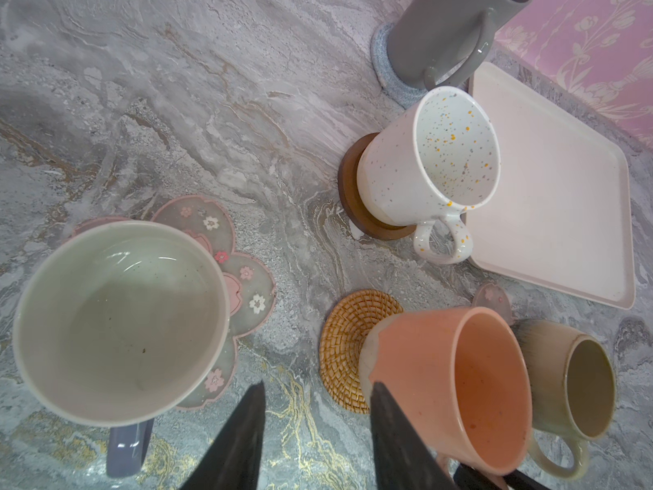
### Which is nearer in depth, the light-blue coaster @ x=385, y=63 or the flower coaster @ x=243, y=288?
It's the flower coaster.

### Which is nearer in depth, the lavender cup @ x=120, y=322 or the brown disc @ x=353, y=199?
It's the lavender cup.

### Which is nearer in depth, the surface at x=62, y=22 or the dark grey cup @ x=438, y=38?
It's the surface at x=62, y=22.

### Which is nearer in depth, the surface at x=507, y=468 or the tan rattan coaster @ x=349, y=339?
It's the surface at x=507, y=468.

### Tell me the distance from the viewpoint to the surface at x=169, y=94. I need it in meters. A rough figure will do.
0.23 m, roughly.

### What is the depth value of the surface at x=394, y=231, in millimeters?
Its depth is about 291 mm.

